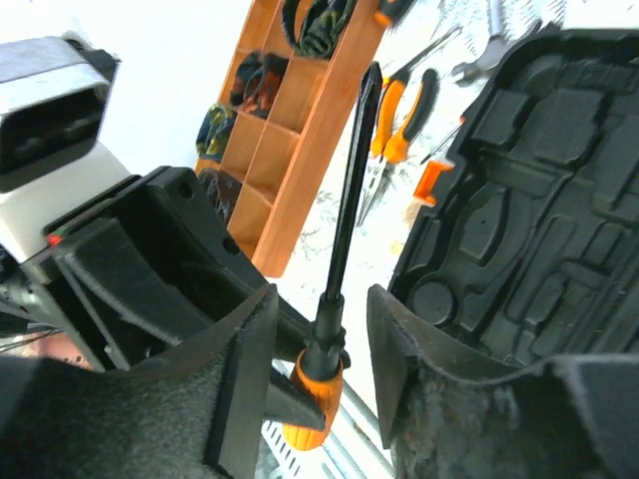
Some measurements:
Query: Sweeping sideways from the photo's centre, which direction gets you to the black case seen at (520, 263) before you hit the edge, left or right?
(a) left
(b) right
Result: b
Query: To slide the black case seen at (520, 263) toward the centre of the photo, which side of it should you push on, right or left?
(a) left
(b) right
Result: b
